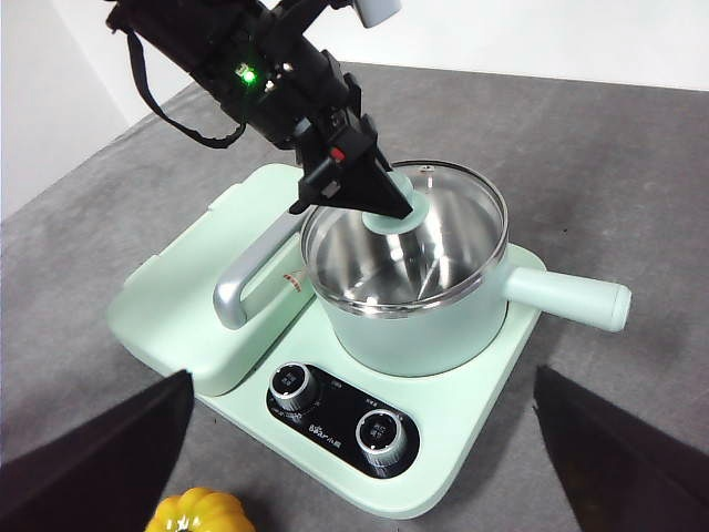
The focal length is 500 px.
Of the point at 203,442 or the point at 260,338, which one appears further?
the point at 203,442

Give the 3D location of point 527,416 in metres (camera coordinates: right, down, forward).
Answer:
(0.134, 0.124, 0.409)

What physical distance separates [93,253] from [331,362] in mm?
452

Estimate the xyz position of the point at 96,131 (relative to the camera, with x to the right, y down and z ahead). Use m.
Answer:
(-0.809, -0.405, 1.527)

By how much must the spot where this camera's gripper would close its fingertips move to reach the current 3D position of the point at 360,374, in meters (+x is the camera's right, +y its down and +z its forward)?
(-0.003, 0.060, 0.283)

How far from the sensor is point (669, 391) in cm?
39.7

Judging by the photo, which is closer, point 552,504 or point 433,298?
point 433,298

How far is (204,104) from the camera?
940 millimetres

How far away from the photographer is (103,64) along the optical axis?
1.447 m

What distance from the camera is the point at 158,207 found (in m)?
0.735

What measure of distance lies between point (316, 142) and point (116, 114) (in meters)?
1.510

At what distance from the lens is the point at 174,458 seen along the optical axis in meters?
0.113

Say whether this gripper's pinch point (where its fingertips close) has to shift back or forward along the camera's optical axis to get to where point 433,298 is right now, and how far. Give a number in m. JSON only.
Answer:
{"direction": "forward", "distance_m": 0.204}

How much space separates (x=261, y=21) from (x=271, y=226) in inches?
7.90

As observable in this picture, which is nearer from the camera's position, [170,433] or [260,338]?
[170,433]

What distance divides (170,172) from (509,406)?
62.9 cm

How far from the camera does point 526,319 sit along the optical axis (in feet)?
1.332

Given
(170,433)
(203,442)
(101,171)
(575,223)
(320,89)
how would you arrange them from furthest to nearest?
1. (101,171)
2. (575,223)
3. (203,442)
4. (320,89)
5. (170,433)

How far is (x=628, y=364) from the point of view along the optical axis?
420 mm

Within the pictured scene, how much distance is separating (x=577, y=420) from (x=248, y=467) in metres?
0.389

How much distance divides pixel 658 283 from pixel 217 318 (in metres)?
0.402

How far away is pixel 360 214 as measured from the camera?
0.393 meters

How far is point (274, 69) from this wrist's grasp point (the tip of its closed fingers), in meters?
0.219

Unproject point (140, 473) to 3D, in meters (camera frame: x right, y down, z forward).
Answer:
(-0.044, 0.041, 0.099)

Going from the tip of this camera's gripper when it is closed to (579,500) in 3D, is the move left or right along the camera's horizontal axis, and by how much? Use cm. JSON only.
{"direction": "right", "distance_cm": 4.3}

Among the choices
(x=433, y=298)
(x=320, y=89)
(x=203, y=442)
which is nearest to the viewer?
(x=320, y=89)

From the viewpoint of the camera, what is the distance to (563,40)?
69.9cm
